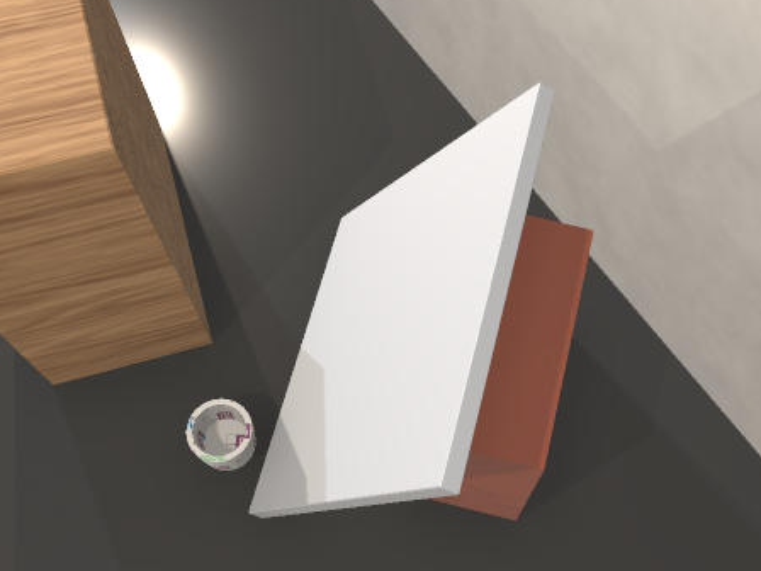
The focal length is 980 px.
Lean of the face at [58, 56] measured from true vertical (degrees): 90°
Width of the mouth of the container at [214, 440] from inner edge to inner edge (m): 0.027 m
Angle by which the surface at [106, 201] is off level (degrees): 90°
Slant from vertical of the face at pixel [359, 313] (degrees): 30°
